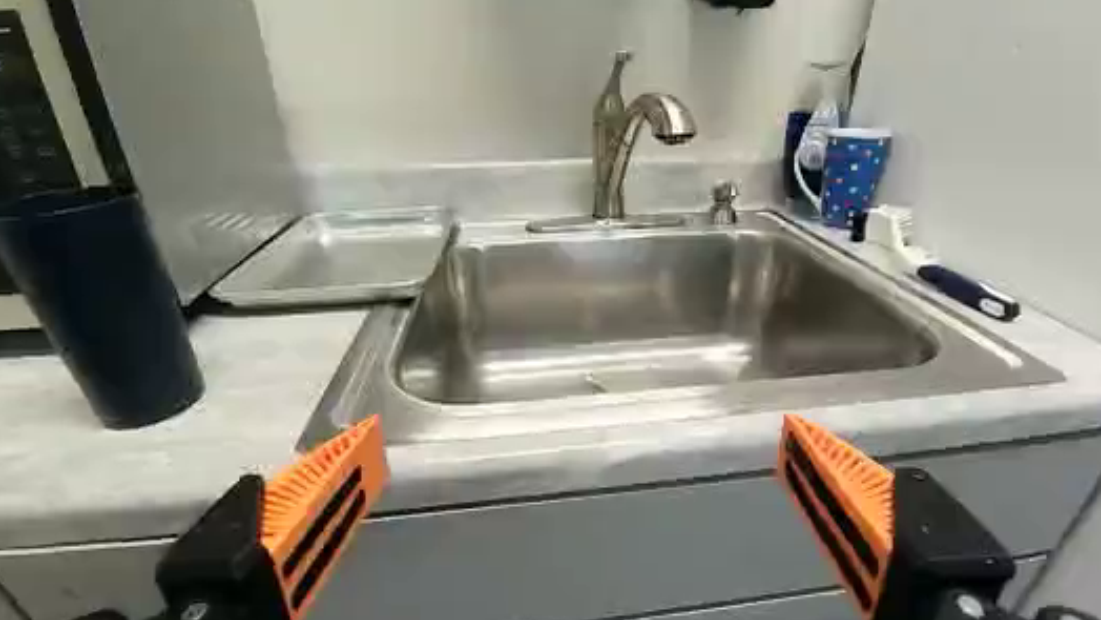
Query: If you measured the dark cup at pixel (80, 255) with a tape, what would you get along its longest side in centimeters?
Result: 18.3
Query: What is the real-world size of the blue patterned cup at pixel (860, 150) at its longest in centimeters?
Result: 14.6
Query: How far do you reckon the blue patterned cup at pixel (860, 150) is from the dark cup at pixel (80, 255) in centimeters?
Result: 88.4
